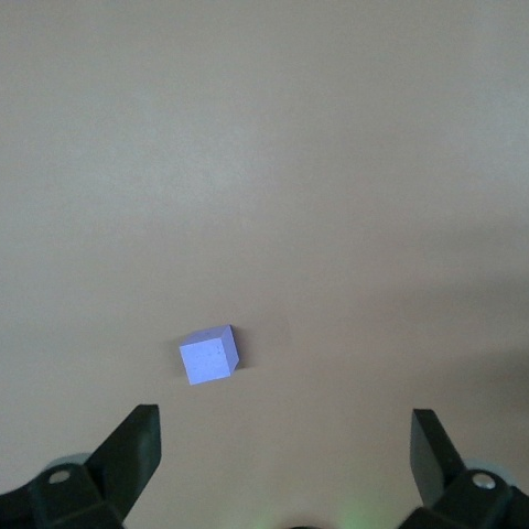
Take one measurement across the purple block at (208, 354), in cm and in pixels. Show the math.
Physical size ≈ 8.2 cm
Edge pixels: (183, 362), (238, 347)
Size in the image = sqrt((238 - 183)^2 + (362 - 347)^2) = 57 px
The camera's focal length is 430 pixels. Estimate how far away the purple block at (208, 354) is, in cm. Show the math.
Distance from the camera = focal length * physical size / size in the image = 430 * 8.2 / 57 = 61.9 cm
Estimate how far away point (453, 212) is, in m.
0.61
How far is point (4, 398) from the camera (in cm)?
68.1
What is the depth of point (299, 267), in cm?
62.9
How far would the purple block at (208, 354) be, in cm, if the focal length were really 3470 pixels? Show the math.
Distance from the camera = focal length * physical size / size in the image = 3470 * 8.2 / 57 = 499.2 cm
